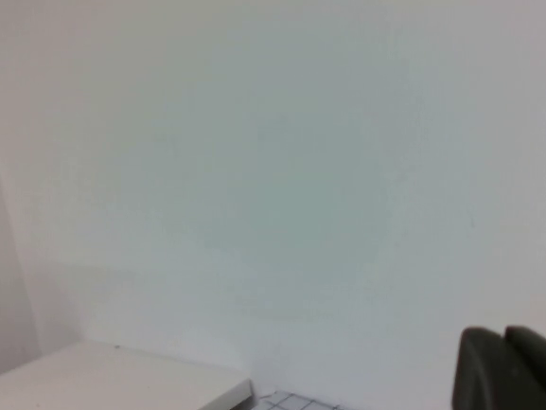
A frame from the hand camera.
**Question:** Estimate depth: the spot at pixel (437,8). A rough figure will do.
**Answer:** 23 inches

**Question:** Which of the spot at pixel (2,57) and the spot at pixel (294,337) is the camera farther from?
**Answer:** the spot at pixel (2,57)

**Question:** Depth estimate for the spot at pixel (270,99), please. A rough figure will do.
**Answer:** 28 inches

